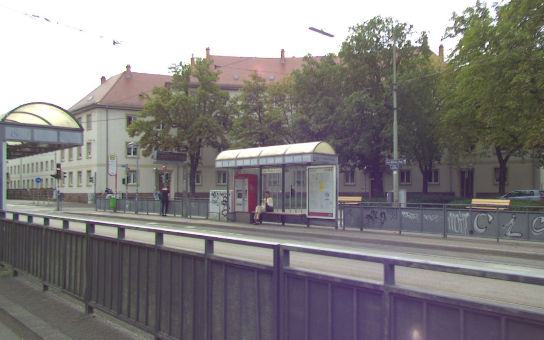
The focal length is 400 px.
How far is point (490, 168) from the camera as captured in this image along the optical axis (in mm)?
38528

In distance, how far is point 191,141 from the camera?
40556 mm

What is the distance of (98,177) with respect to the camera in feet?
145

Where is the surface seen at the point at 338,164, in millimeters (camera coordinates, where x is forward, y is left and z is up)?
(13936, -2319, 195)

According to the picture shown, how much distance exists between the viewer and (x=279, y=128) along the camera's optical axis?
113ft

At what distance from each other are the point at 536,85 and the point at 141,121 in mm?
39097

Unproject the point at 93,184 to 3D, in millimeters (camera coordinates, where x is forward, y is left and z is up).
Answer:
(44572, 18975, -1555)

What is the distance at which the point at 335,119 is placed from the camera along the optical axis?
28164 mm

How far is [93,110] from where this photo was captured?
44938mm

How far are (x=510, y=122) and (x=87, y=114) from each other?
4184cm

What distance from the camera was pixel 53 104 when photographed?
7914 mm

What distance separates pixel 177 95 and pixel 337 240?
31.8 meters

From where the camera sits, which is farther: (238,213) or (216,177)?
(216,177)

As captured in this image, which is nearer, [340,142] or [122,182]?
[340,142]

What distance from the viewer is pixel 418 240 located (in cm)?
979

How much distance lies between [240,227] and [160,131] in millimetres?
35227

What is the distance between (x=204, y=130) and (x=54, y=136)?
103 ft

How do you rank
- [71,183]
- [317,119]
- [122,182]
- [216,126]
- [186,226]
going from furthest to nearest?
1. [71,183]
2. [122,182]
3. [216,126]
4. [317,119]
5. [186,226]

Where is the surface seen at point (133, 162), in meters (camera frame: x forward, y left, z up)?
(45.70, 15.19, 0.81)

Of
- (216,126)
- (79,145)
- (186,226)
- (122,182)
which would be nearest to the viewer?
(79,145)

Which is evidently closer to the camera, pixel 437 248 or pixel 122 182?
pixel 437 248

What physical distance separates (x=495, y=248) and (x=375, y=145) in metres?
21.1

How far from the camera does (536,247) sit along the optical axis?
8662mm
